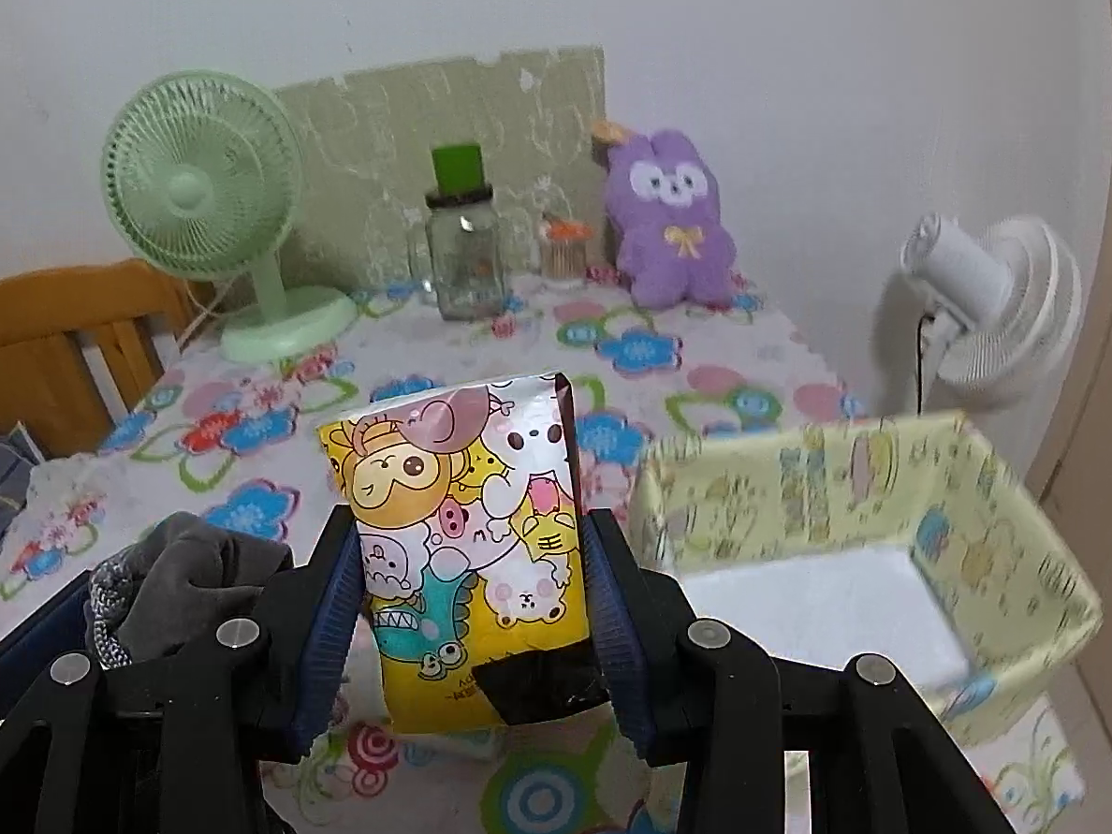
> If motion from the small bottle at [463, 224]'s position to the green desk fan's position continued one more equal step, would it end up to the left or right of the green desk fan?
Left
> Nudging the green desk fan so it sits nearer the image's vertical centre line means moving it which way, left or right?
Right
